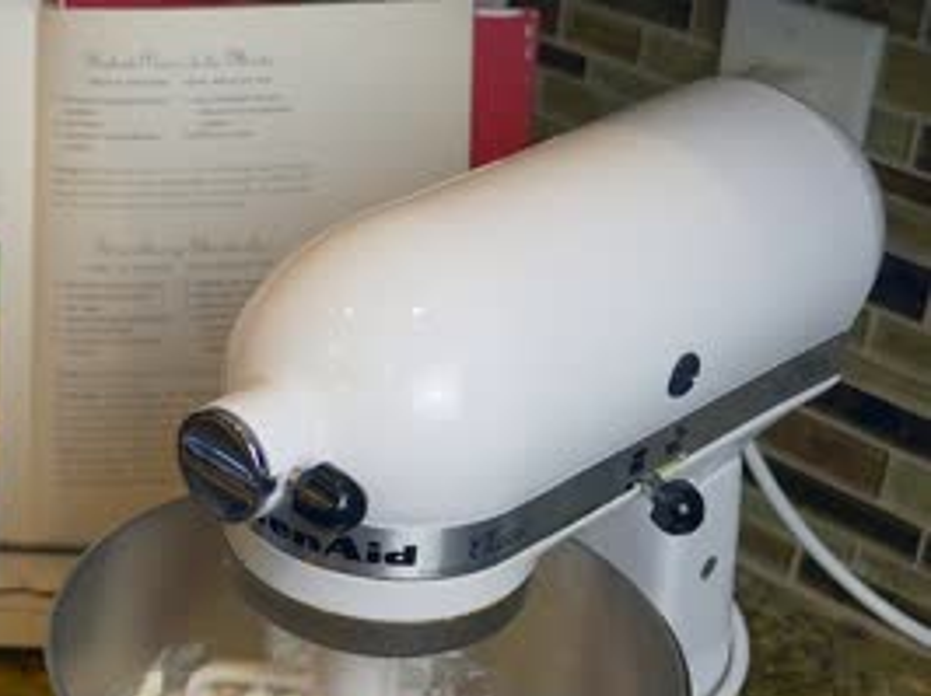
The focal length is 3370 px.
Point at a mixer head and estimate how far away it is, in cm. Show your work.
Location: (530, 361)
Endpoints: (229, 543), (859, 159)
Apparent span = √((859 − 229)² + (543 − 159)²) = 738 px
Real span ≈ 26.3 cm
Depth = focal length × real span ÷ apparent span = 3370 × 26.3 ÷ 738 = 120.1 cm
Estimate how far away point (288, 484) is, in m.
1.17
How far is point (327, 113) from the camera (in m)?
1.42
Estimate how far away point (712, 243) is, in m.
1.23
